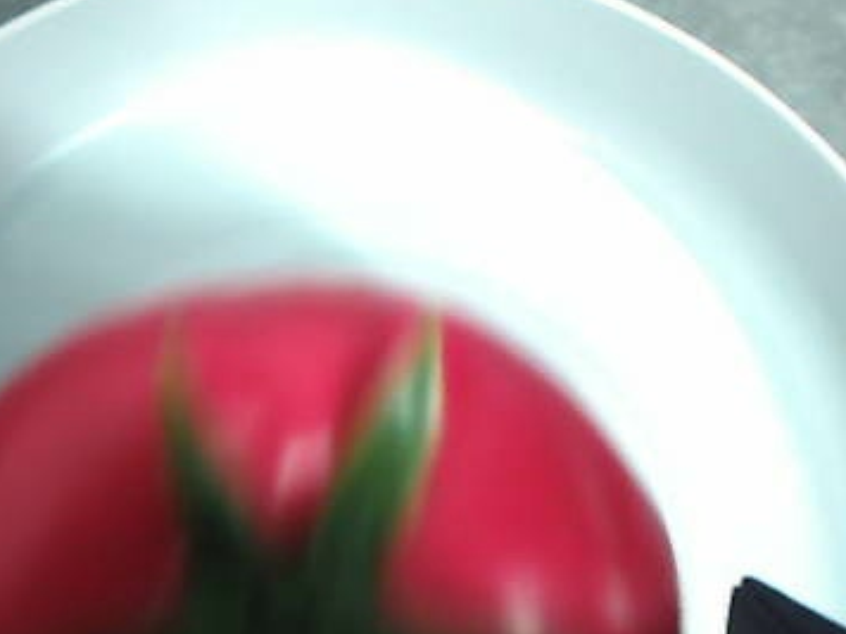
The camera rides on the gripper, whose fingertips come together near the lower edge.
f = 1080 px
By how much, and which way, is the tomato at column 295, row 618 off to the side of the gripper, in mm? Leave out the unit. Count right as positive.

-4

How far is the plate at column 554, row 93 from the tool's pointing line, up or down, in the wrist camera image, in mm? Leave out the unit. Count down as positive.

-50

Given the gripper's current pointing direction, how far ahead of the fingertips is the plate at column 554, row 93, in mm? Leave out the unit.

67

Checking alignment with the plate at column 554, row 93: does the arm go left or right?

right

